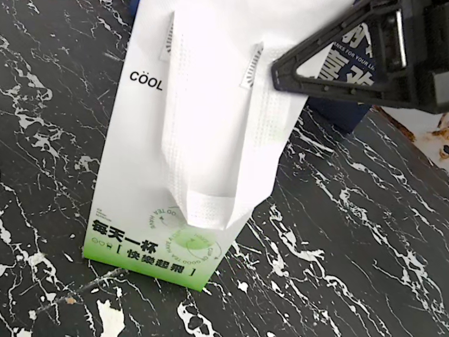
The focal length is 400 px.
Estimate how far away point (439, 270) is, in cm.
53.4
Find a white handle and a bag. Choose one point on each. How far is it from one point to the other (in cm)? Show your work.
White handle: at (223, 95), depth ≈ 25.5 cm
Bag: at (199, 126), depth ≈ 26.5 cm
Gap in the image plane ≈ 2.3 cm
Depth gap = 26.5 - 25.5 = 1.0 cm
Total distance = √(gap in the image plane² + depth gap²) = √(2.3² + 1.0²) = 2.5 cm
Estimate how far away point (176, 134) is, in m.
0.264
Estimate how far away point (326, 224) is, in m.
0.514
